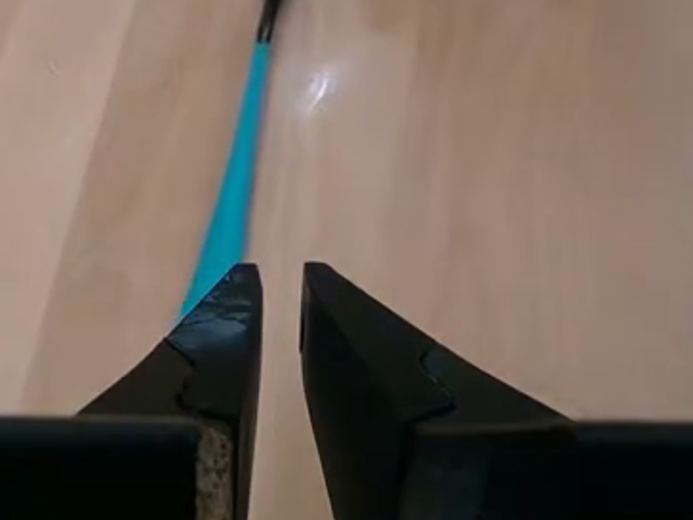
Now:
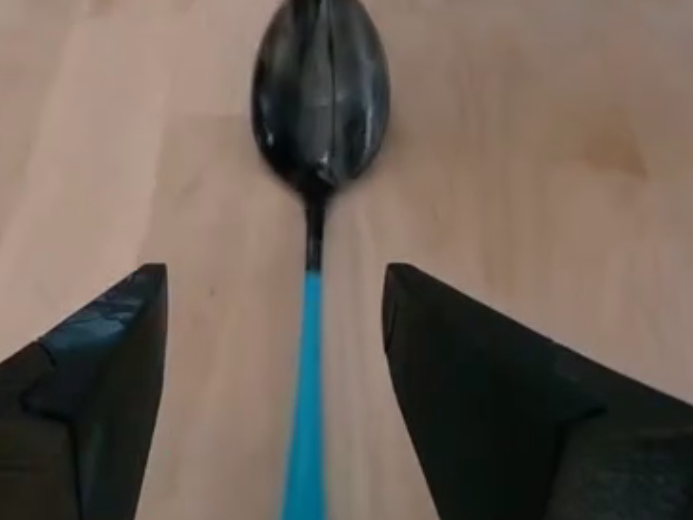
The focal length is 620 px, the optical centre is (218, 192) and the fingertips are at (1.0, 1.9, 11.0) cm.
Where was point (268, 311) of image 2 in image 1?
[222, 80]
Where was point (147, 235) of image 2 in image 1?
[131, 25]
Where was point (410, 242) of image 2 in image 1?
[354, 26]
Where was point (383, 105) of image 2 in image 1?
out of view
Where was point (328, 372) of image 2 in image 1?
[263, 128]
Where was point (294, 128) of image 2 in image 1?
out of view
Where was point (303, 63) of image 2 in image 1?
out of view
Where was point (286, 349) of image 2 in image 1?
[232, 110]
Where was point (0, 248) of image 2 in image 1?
[10, 31]
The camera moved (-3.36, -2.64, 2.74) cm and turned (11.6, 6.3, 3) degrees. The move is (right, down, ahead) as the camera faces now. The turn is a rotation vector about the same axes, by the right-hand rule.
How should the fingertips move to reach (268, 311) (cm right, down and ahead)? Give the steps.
In image 1: (222, 80)
Lens distortion: small
Corrected for the turn = (222, 80) rotated by (-11.6, -6.3, -3) degrees = (151, 208)
Shift in x = 151 − 268 = -117 px
Pixels from centre = 151 − 218 = -67 px
Depth = (focal length × move right − pixels from centre × move ahead) ÷ shift = (620 × (-3.36) − (-67) × 2.74) ÷ (-117) = (-2083.2 − (-183.58)) ÷ (-117) = -1899.62 ÷ (-117) = 16.2 cm
Right of the camera = (x − centre x) × depth ÷ focal length = (268 − 218) × 16.2 ÷ 620 = 1.3 cm
Down from the camera = (y − centre y) × depth ÷ focal length = (311 − 192) × 16.2 ÷ 620 = 3.1 cm
From the fingertips = (right, down, depth) − fingertips = (1.3, 3.1, 16.2) − (1.0, 1.9, 11.0) = (0.3, 1.2, 5.2) cm
If I closed now, would that point be between the fingertips? no
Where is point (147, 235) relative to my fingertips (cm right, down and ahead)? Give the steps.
In image 1: (131, 25)
Lens distortion: small
Corrected for the turn = (131, 25) rotated by (-11.6, -6.3, -3) degrees = (59, 159)
Shift in x = 59 − 147 = -88 px
Pixels from centre = 59 − 218 = -159 px
Depth = (focal length × move right − pixels from centre × move ahead) ÷ shift = (620 × (-3.36) − (-159) × 2.74) ÷ (-88) = (-2083.2 − (-435.66)) ÷ (-88) = -1647.54 ÷ (-88) = 18.7 cm
Right of the camera = (x − centre x) × depth ÷ focal length = (147 − 218) × 18.7 ÷ 620 = -2.1 cm
Down from the camera = (y − centre y) × depth ÷ focal length = (235 − 192) × 18.7 ÷ 620 = 1.3 cm
From the fingertips = (right, down, depth) − fingertips = (-2.1, 1.3, 18.7) − (1.0, 1.9, 11.0) = (-3.1, -0.6, 7.7) cm
If I closed now, would that point be between the fingertips? no
